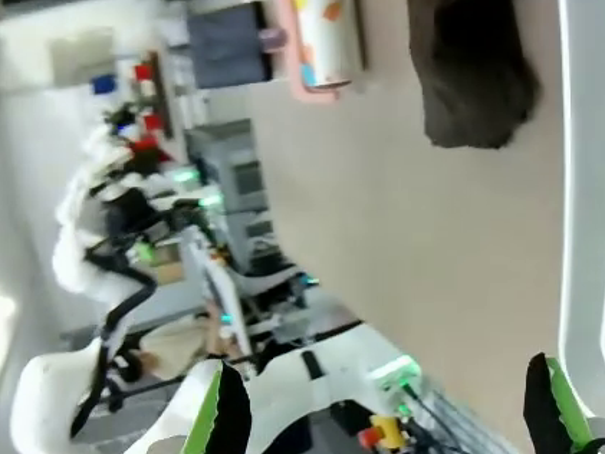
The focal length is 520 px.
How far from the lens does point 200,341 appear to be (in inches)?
127.54

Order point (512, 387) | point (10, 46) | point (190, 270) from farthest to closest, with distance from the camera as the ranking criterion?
point (10, 46)
point (190, 270)
point (512, 387)

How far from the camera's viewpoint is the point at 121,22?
549.3 cm

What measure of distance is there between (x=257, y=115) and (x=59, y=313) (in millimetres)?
5596

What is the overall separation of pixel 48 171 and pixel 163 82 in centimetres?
408.0

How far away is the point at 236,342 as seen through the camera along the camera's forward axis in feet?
8.20

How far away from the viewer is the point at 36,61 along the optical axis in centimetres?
520.2

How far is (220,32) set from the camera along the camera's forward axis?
525mm

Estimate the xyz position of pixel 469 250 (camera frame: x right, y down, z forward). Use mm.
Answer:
(137, 20, 417)

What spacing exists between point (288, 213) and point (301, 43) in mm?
430

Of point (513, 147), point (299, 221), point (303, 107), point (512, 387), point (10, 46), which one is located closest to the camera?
point (513, 147)

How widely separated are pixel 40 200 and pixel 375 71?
579.8 cm

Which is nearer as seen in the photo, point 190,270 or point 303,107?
point 303,107

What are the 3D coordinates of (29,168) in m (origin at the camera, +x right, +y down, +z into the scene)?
(-3.077, -0.634, 5.343)

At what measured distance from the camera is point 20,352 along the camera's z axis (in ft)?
13.27

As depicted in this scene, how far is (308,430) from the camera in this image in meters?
2.98

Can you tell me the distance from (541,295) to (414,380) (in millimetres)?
553

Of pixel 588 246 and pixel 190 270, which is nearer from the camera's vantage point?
pixel 588 246

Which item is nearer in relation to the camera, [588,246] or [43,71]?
[588,246]

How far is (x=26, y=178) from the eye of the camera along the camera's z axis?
17.507 ft

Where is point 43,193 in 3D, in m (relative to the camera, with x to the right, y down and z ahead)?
(-2.923, -0.368, 5.439)

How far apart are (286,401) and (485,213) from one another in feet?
1.78

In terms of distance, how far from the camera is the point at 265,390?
80.4cm
